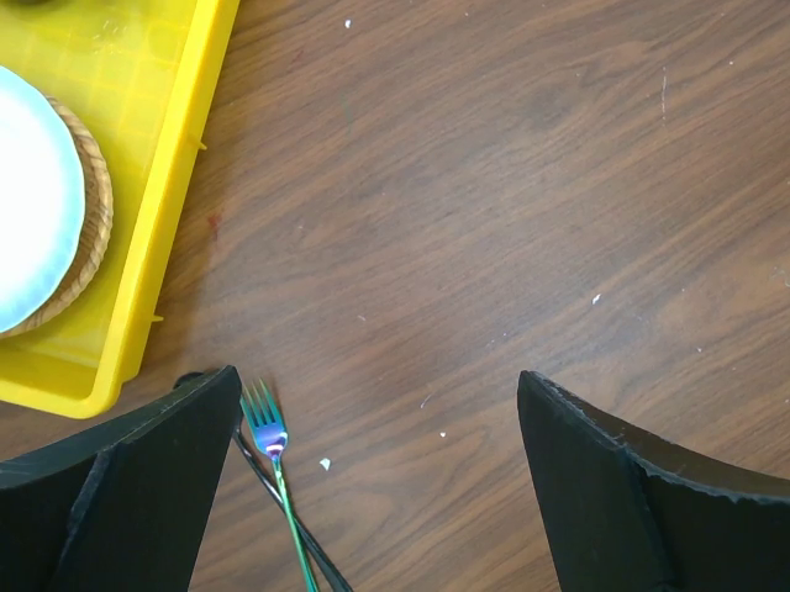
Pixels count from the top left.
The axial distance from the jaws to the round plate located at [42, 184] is seven inches.
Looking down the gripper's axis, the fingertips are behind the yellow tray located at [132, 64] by eleven inches.
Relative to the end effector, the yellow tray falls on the left.
